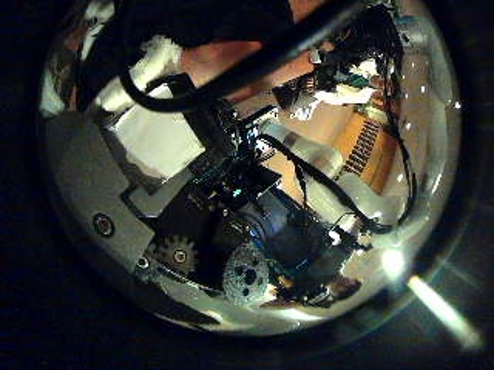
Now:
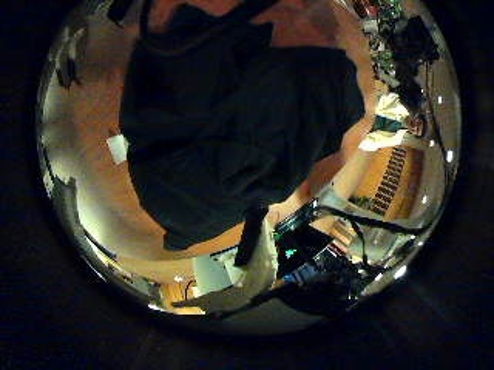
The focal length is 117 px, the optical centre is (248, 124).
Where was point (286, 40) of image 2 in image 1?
out of view
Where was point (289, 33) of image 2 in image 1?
out of view
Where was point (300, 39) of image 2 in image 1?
out of view
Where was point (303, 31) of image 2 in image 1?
out of view
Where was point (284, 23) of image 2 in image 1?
out of view
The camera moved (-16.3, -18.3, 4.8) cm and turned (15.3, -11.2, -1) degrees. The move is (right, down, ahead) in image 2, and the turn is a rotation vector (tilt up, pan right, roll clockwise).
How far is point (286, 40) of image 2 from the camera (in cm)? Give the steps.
Match in image 1: out of view, so can't triangulate
Depth ≈ 16.9 cm
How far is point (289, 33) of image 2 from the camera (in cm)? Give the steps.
Match in image 1: out of view, so can't triangulate
Depth ≈ 17.0 cm
